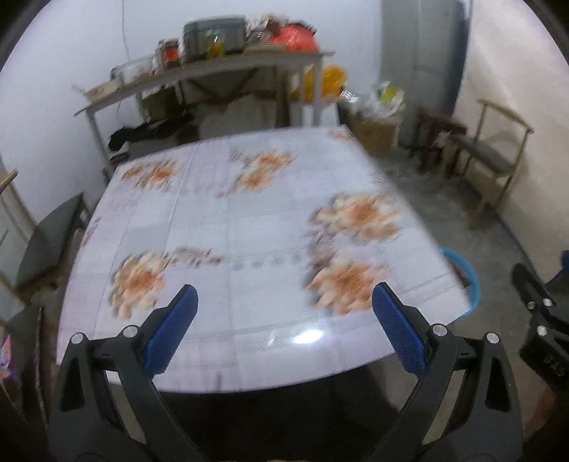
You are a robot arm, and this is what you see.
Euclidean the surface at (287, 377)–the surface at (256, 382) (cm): 3
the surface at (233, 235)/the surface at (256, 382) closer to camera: surface at (256, 382)
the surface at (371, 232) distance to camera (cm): 29
